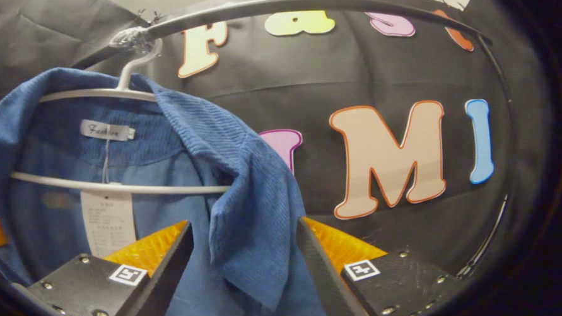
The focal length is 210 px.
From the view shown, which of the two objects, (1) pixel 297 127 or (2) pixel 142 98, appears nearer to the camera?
(2) pixel 142 98

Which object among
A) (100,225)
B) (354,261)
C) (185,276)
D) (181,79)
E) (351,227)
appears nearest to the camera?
(354,261)

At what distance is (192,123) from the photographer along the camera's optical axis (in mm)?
147

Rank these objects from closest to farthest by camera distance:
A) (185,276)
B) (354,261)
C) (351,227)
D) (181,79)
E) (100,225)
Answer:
1. (354,261)
2. (100,225)
3. (185,276)
4. (351,227)
5. (181,79)

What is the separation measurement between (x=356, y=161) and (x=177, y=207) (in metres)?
0.428

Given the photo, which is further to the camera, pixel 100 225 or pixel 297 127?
pixel 297 127

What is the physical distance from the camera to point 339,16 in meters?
0.529

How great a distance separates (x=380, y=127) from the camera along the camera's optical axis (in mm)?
466

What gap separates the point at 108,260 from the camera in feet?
0.184

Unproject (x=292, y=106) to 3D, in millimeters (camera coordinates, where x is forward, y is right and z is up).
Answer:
(510, 33, 150)

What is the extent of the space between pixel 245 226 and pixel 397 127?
1.588 feet

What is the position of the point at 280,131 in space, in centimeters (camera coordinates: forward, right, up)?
(50.7, -0.1, 7.6)

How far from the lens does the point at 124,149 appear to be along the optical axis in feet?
0.452

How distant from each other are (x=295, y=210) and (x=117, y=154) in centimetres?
18.1

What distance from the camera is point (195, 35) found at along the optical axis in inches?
22.92

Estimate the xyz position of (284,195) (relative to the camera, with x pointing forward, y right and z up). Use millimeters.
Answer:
(180, 4, -38)

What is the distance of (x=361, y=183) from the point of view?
0.483 meters

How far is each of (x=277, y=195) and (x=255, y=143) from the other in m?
0.056

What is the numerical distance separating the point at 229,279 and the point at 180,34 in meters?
0.916

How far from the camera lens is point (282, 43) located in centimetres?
53.7

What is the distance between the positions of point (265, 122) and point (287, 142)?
0.289 feet

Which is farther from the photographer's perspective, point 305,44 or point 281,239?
point 305,44

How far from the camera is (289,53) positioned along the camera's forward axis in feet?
1.737
